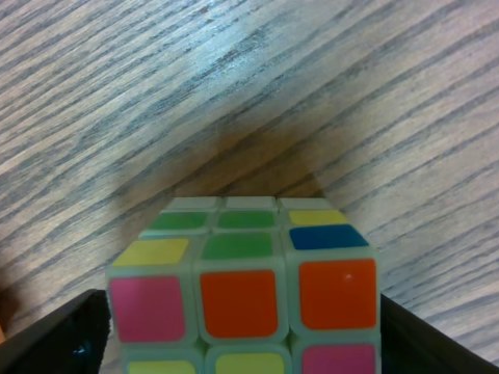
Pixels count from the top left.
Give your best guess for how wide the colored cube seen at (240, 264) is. about 18mm
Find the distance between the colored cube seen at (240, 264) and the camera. about 69mm
